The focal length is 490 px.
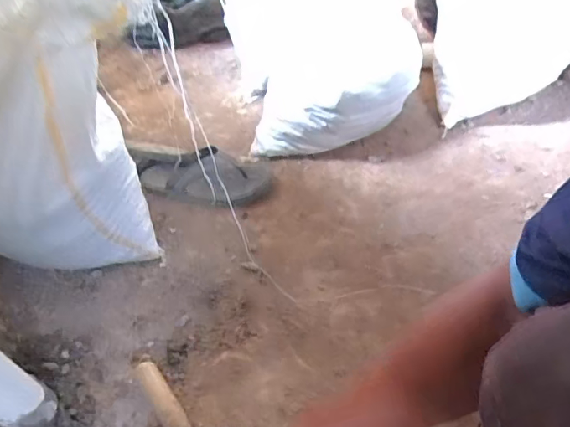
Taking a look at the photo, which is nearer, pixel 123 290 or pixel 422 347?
pixel 422 347

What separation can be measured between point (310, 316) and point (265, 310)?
0.074 meters

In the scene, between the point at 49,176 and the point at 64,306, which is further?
the point at 64,306

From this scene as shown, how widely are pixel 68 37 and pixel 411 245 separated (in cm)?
56.6

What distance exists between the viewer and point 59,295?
81.6cm

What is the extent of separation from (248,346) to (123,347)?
19.0 cm

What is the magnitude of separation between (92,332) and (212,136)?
46.7 centimetres

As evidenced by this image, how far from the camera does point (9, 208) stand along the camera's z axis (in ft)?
2.333

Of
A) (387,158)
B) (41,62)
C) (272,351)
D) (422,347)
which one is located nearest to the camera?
(422,347)

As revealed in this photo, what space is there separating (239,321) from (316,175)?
32.6 cm

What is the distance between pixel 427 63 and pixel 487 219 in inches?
16.79

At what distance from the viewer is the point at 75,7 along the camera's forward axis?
0.542 meters

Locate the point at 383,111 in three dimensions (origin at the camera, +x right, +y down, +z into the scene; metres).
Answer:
(0.189, -0.192, 0.910)

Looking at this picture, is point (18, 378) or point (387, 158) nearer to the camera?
point (18, 378)

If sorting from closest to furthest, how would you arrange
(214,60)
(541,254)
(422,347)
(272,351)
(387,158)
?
(541,254) → (422,347) → (272,351) → (387,158) → (214,60)

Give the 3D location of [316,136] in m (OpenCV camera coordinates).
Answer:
(0.062, -0.145, 0.917)

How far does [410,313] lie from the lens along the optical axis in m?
0.707

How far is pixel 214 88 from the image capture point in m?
1.158

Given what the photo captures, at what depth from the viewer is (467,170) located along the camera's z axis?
884mm

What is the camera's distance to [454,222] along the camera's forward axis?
809 mm

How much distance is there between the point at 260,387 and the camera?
26.45 inches

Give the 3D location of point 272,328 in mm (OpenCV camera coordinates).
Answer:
(-17, 175, 736)

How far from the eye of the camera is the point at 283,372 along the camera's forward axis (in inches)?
26.80
